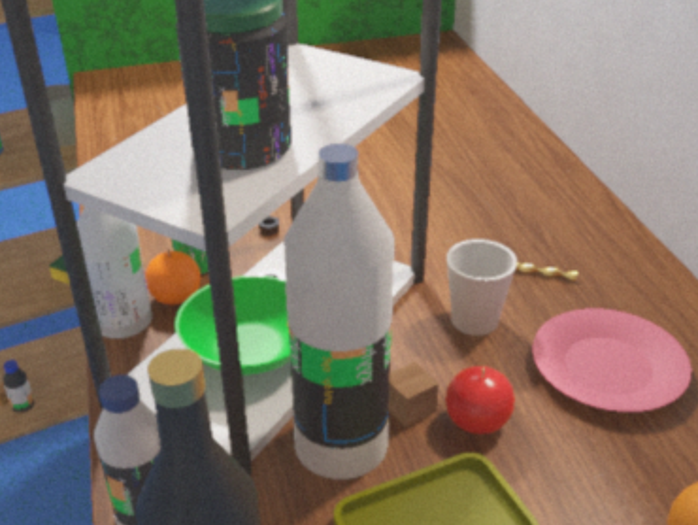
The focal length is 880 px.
Estimate how far from the lens the cup at pixel (478, 293) is. Answer in mm. Roughly is fine.
Answer: approx. 919 millimetres
In this picture, how far from the camera is the point at (334, 21)? Answer in mm. Roughly is fine.
Answer: approx. 1615 millimetres
At what distance from the camera does the point at (157, 357) appear? Answer in mm. Roughly is fine.
Answer: approx. 485 millimetres
Tell me how far into the scene the point at (266, 439) sits, measured from the camera. Answer in mm. Roughly is fine.
Answer: approx. 830 millimetres
